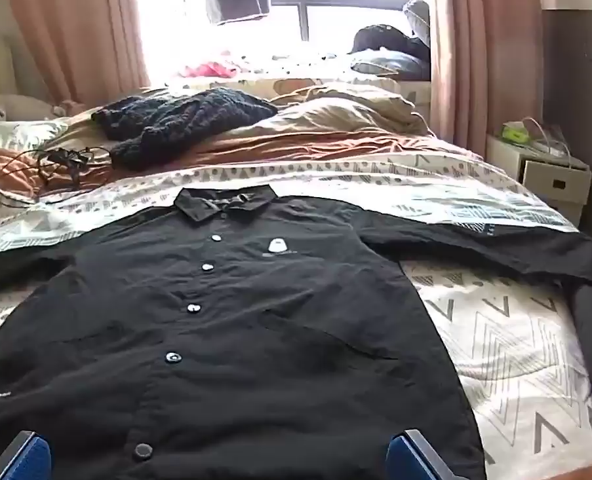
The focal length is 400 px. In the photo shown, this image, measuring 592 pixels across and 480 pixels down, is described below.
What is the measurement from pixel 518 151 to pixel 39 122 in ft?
5.86

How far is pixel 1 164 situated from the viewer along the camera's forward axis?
946mm

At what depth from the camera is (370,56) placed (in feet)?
6.07

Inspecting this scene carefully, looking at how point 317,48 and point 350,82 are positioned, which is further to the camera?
point 317,48

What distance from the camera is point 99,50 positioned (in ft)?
5.04

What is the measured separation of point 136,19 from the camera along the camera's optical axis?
4.864 feet

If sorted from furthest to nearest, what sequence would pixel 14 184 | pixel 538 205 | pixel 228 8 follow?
pixel 228 8 > pixel 14 184 > pixel 538 205

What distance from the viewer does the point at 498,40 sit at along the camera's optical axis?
4.999ft

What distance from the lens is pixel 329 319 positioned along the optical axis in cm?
40.6

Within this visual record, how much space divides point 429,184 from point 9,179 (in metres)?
1.09

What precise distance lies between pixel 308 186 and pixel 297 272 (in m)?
0.39

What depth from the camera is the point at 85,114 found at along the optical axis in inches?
53.22

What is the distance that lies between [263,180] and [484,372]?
67.0cm

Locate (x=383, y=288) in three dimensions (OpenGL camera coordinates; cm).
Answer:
(10.2, -5.3, -46.0)

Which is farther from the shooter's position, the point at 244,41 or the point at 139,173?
the point at 244,41

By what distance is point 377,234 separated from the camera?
1.878 ft

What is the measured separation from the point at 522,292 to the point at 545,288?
0.05 meters

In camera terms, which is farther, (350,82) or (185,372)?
(350,82)

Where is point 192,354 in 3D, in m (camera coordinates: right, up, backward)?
(-0.092, -0.103, -0.344)

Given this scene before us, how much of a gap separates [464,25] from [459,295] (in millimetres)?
1537

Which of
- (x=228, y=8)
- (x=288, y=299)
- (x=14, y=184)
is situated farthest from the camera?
(x=228, y=8)

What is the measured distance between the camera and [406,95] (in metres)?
1.80

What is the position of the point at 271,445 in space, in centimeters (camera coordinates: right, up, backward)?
(-1.4, -14.3, -25.7)
